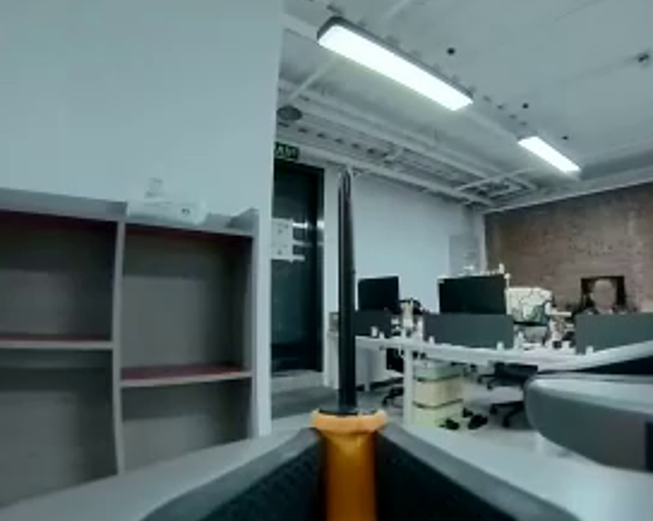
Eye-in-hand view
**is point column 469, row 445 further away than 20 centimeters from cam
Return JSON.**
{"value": false}

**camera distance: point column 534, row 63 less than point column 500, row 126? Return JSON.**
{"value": true}

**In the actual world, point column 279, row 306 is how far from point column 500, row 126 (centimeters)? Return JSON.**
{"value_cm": 289}

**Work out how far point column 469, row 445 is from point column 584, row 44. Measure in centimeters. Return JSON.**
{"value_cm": 310}

